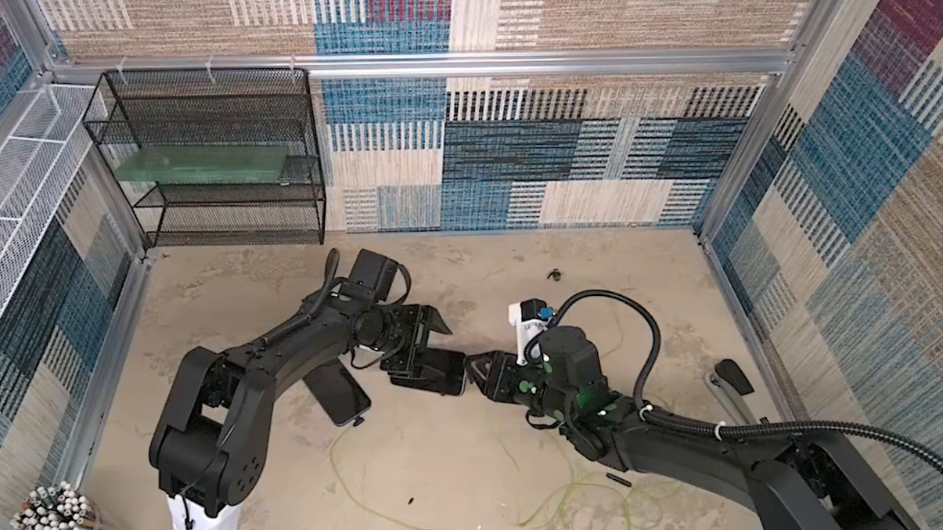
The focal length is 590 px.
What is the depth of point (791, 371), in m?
1.026
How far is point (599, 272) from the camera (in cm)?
117.9
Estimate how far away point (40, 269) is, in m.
0.937
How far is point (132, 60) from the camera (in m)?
0.949
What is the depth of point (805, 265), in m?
0.982
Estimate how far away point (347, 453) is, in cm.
95.2
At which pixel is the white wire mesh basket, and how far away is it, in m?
(23, 177), 0.842 m
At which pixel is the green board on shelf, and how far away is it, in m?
(144, 166), 1.041 m
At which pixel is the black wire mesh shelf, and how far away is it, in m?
(216, 153), 1.093 m
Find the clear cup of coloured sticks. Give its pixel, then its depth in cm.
(59, 524), 68.4 cm
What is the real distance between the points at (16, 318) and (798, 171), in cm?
125.7
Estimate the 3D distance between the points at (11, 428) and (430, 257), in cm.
76.3
